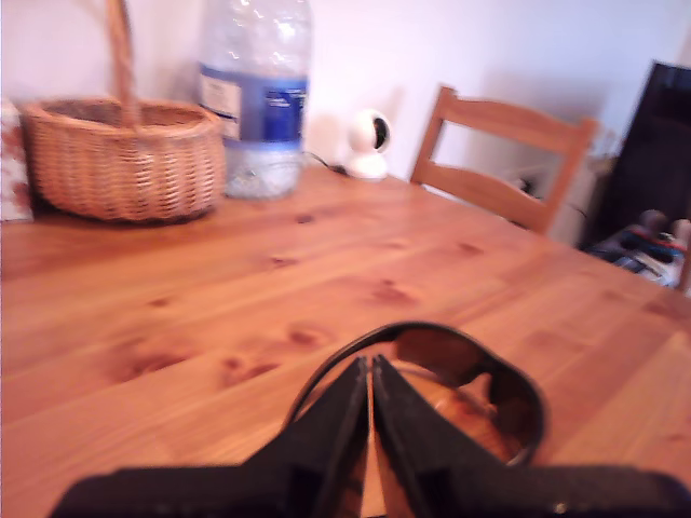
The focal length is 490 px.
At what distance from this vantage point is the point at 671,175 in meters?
1.666

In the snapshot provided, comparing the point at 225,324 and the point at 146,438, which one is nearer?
the point at 146,438

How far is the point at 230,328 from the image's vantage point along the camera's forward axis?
0.419 metres

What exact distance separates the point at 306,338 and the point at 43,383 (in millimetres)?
191

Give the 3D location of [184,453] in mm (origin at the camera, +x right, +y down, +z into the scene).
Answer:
(-102, 114, 296)

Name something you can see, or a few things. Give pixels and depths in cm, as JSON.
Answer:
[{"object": "sunglasses", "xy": [475, 368], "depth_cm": 38.3}]

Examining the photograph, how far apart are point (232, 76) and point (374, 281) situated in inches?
13.09

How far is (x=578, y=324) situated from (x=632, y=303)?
11.7cm

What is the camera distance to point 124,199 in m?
0.556

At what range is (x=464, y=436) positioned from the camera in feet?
0.292

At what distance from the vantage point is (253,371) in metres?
0.371

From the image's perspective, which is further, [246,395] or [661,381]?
[661,381]

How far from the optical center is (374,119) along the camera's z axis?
0.895 metres

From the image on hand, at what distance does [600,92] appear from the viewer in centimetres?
165.1

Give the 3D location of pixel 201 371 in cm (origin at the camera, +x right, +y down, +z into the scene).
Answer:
(-11.3, 8.0, 36.5)

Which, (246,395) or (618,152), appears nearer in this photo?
(246,395)

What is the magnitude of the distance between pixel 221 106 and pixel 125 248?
24.5 centimetres

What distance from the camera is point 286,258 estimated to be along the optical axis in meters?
0.556
